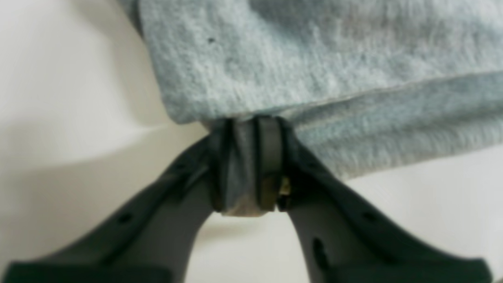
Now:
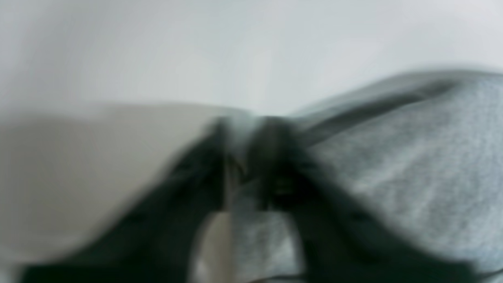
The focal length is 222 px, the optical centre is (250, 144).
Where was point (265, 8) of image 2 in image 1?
out of view
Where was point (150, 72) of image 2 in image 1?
[40, 73]
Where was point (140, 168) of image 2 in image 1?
[72, 156]
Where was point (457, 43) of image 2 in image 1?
out of view
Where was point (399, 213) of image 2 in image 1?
[295, 116]
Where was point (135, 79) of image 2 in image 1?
[34, 84]
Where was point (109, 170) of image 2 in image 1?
[54, 165]
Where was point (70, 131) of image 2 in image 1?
[18, 144]
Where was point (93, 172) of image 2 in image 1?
[46, 171]
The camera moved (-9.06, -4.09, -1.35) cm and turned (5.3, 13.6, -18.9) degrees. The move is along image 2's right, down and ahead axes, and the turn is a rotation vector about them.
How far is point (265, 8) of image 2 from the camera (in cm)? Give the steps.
Same point in image 1: out of view, so can't triangulate
Estimated depth ≈ 12.4 cm
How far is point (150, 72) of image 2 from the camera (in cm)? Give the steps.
Same point in image 1: (40, 73)
Lens distortion: small
Corrected for the turn = (40, 73) rotated by (-5.3, -13.6, 18.9) degrees = (-30, -11)
Parallax in x = -30 − 150 = -180 px
Pixels from centre = -30 − 250 = -280 px
Depth = (focal length × move right − pixels from centre × move ahead) ÷ parallax = (222 × (-9.06) − (-280) × (-1.35)) ÷ (-180) = (-2011.32 − 378) ÷ (-180) = -2389.32 ÷ (-180) = 13.3 cm
